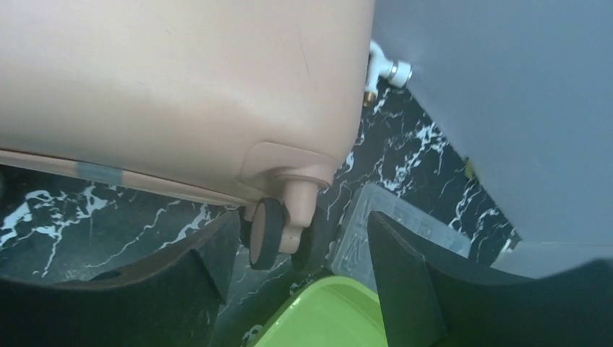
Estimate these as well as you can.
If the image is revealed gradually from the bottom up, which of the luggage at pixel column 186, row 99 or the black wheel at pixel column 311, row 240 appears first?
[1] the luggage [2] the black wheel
[2] the black wheel
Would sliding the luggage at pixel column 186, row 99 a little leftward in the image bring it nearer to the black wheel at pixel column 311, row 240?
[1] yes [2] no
[2] no
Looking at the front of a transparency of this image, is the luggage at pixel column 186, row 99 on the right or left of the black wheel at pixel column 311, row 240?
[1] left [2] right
[1] left
